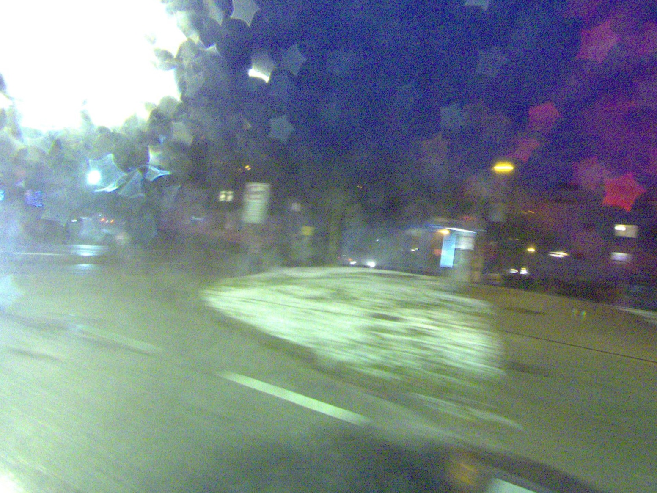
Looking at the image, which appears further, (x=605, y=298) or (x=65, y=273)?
(x=605, y=298)

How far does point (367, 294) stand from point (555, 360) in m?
6.58

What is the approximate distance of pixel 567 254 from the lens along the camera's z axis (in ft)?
146

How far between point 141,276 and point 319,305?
978cm

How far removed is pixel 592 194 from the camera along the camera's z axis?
43.9m

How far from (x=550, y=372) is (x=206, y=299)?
26.9ft

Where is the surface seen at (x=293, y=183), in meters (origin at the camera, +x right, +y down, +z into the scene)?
(-1.35, -2.34, 16.12)

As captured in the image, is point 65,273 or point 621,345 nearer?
point 621,345

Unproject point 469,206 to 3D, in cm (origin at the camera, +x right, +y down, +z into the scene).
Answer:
(2512, -683, 7511)

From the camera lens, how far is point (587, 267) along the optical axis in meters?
43.5

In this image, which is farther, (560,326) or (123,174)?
(123,174)

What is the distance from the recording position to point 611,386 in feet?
19.6

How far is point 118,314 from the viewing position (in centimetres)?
821

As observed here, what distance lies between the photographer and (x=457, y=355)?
6936 mm

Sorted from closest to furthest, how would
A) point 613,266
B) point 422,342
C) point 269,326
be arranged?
1. point 422,342
2. point 269,326
3. point 613,266

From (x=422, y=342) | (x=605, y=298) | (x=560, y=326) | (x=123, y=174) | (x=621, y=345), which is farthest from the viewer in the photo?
(x=123, y=174)

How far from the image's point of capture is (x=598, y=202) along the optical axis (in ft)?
143

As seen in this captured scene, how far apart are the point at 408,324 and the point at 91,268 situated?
46.5 feet

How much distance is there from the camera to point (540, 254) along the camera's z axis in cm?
4524

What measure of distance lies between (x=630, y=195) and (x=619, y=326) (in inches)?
1676

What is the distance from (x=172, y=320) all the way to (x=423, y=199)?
7334 cm

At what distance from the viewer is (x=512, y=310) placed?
12.6 metres

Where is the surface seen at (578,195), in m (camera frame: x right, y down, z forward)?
(27.74, -5.44, 47.16)
